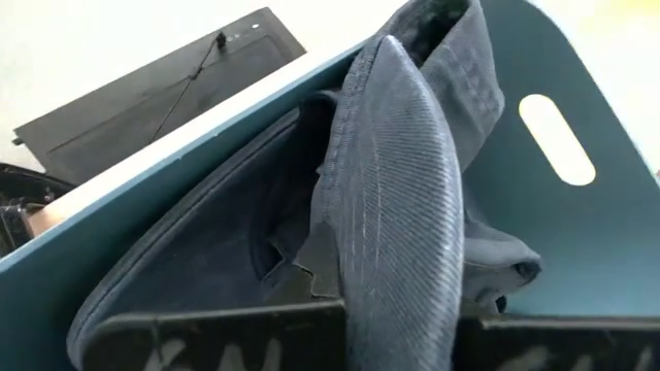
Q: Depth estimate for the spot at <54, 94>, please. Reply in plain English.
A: Looking through the camera, the spot at <54, 94> is about 22.1 in away.
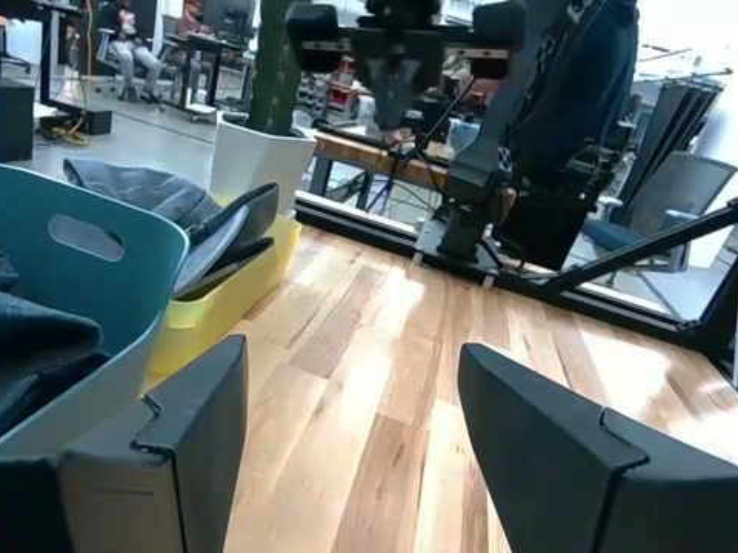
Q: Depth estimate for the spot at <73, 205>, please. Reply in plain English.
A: Looking through the camera, the spot at <73, 205> is about 12.6 in away.
